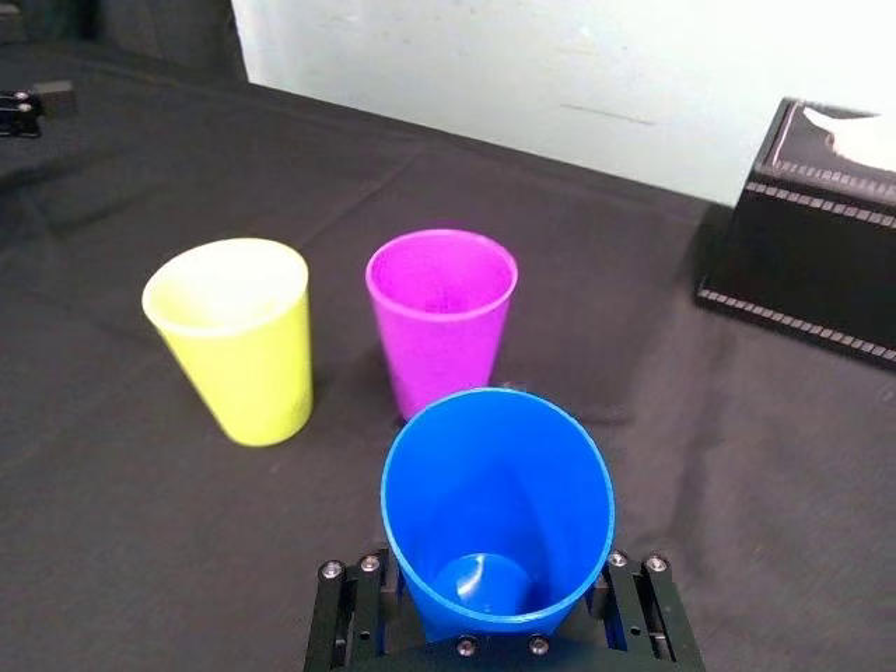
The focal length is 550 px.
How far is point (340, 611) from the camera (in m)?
0.143
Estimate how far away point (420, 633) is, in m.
0.197
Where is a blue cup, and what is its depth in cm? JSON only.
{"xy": [496, 496], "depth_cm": 18.2}
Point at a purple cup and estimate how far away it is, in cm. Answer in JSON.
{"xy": [440, 283], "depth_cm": 27.4}
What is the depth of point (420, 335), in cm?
22.1
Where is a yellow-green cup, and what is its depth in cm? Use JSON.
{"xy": [226, 304], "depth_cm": 25.6}
